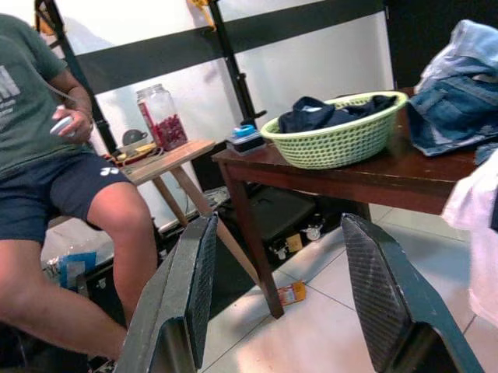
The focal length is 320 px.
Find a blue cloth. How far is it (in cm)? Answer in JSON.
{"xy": [454, 116], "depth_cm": 46.9}
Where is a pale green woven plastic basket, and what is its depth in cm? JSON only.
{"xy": [345, 144], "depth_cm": 52.0}
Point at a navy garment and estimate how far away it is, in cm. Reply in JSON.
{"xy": [312, 114], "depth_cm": 62.0}
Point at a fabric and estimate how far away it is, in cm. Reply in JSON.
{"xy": [61, 184], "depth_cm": 83.3}
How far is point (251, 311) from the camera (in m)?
1.240
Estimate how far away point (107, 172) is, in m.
0.833
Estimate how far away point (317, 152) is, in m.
0.549
